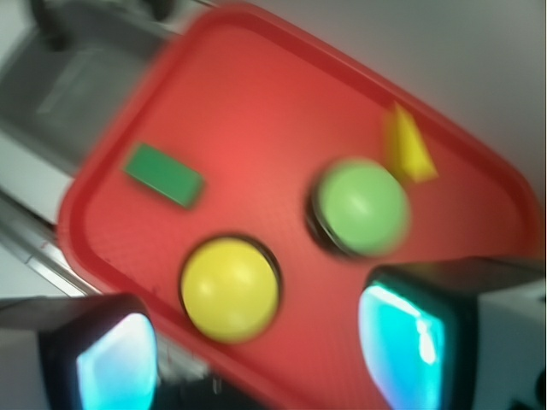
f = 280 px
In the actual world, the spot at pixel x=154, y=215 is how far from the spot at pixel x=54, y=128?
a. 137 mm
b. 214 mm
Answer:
a
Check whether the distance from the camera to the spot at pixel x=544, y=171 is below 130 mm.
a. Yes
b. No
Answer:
b
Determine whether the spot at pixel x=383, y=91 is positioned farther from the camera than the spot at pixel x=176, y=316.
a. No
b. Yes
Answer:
b
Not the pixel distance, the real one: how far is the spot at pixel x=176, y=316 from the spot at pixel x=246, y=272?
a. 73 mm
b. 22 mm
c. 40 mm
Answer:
a
